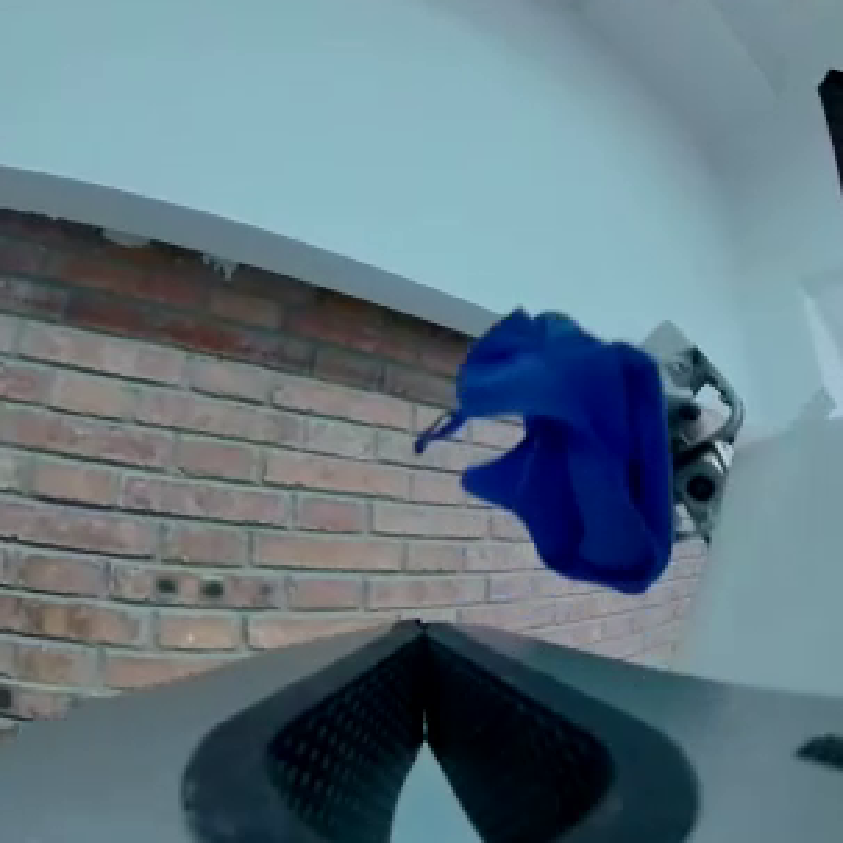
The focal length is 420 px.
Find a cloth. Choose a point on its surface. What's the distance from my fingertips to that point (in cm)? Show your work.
Where the fingertips would meet: pixel (451, 606), depth ≈ 11.0 cm
Cloth: pixel (585, 479), depth ≈ 17.5 cm
Forward = object depth - fingertip depth = 17.5 - 11.0 = 6.5 cm
Right of the fingertips ≈ 6.3 cm
Down from the fingertips ≈ -2.4 cm
Distance = √(forward² + right² + down²) = √(6.5² + 6.3² + (-2.4)²) = 9.4 cm
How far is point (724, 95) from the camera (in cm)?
161.5
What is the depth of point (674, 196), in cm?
128.2
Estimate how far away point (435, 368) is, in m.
0.78
